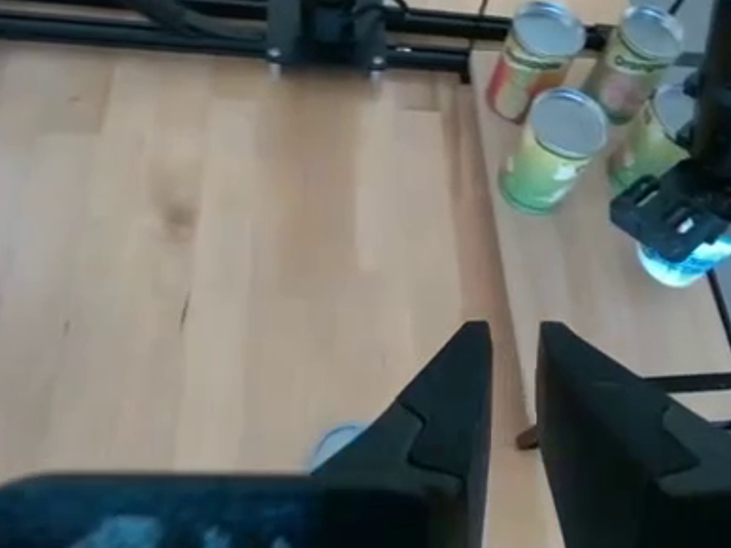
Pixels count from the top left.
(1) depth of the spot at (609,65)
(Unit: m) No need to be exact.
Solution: 0.56
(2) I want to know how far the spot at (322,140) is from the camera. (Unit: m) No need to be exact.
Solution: 0.62
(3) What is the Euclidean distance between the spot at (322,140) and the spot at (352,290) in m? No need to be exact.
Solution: 0.17
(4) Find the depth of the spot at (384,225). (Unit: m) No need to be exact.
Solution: 0.59
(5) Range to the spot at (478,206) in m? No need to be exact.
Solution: 0.61
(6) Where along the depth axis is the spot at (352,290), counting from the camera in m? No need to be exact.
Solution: 0.56
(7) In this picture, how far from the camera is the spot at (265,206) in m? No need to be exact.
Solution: 0.59
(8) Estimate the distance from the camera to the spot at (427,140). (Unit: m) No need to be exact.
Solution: 0.64
